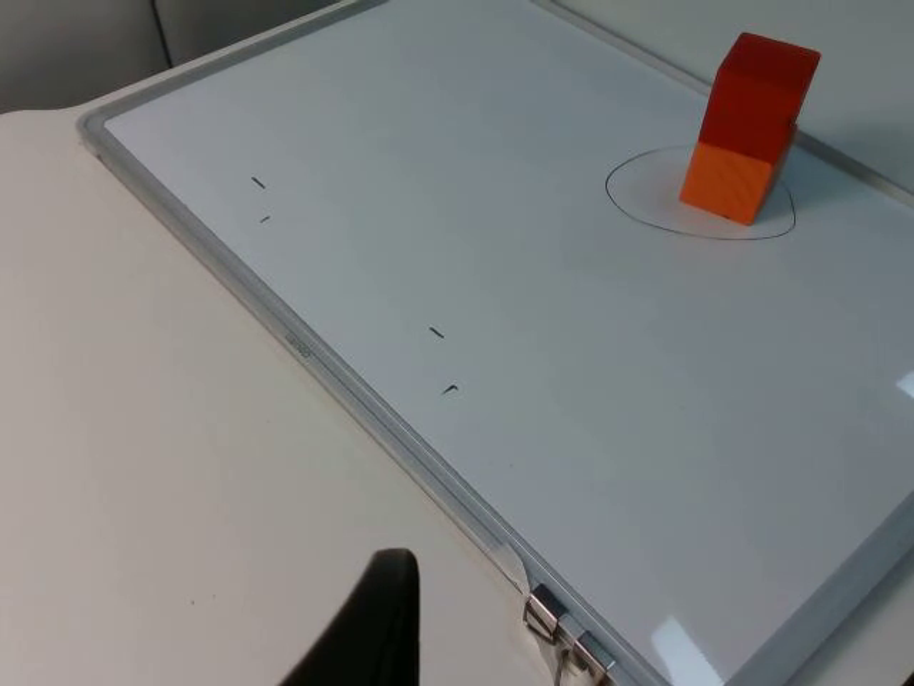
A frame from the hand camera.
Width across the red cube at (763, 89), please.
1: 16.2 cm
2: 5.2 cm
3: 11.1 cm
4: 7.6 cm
2

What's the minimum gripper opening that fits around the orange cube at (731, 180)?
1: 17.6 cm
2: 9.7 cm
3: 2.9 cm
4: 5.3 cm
4

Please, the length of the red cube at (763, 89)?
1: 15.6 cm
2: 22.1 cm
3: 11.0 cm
3

